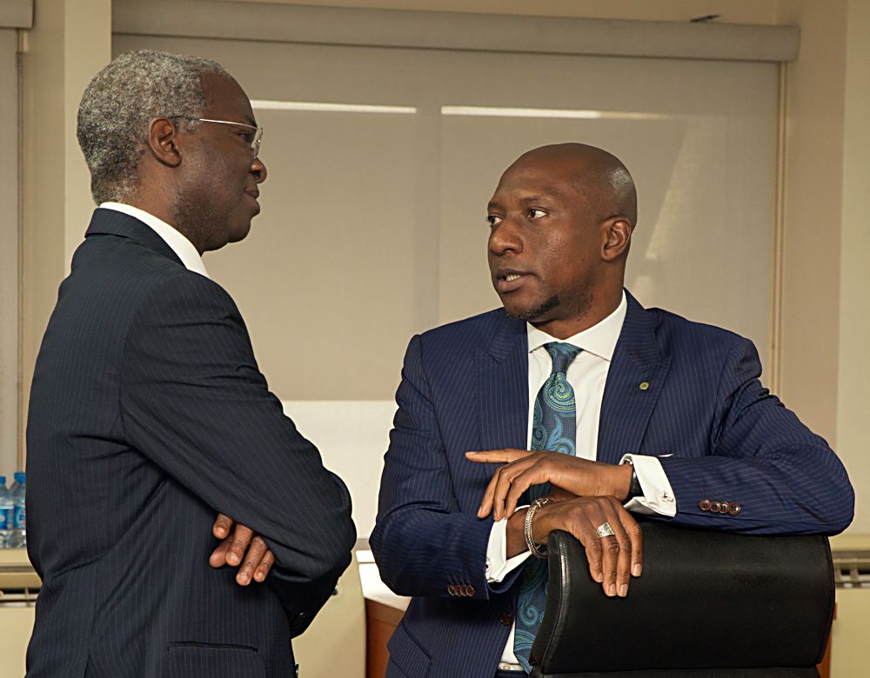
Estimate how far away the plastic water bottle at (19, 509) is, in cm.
528.4
